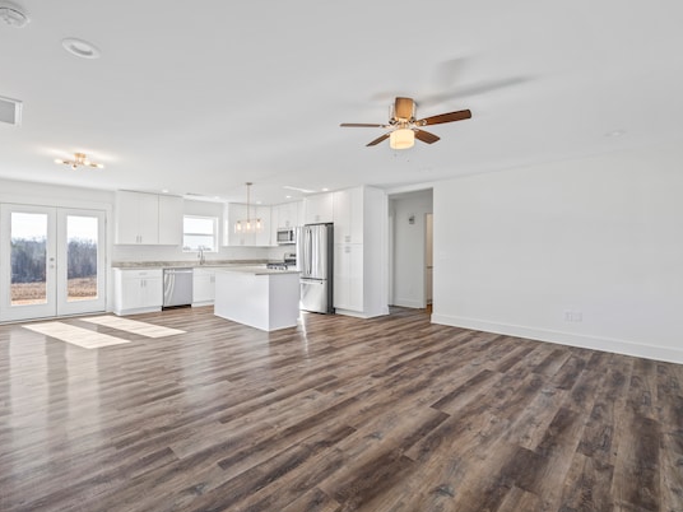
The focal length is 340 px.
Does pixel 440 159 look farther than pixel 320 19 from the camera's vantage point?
Yes

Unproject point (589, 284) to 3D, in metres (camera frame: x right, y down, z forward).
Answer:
(3.25, 0.37, 4.79)

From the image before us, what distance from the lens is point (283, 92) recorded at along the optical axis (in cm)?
263

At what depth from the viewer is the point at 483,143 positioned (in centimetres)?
402

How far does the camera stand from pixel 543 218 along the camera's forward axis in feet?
16.8

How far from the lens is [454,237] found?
19.7 ft

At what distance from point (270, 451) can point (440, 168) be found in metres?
4.42

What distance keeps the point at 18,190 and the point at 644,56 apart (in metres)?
8.36

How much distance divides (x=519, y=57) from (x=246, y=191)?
554 centimetres

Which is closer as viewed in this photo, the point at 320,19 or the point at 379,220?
the point at 320,19

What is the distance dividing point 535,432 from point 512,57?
8.40 feet

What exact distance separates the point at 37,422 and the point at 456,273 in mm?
5585

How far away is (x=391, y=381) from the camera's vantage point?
3.38 metres

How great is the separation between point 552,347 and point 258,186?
17.4 feet

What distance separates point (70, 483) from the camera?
174 centimetres

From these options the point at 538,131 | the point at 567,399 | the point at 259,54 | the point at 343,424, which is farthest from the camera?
the point at 538,131

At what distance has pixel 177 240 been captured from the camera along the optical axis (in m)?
7.52

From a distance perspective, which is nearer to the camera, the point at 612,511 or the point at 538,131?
the point at 612,511

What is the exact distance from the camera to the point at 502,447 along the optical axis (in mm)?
2316

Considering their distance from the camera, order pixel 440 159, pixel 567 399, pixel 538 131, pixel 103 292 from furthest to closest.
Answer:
pixel 103 292
pixel 440 159
pixel 538 131
pixel 567 399

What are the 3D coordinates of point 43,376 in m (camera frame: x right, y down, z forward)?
(-2.97, 1.20, 3.20)

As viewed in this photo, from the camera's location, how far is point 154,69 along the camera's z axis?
2.24 m

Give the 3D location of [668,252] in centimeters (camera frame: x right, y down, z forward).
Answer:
(379, -4, 428)
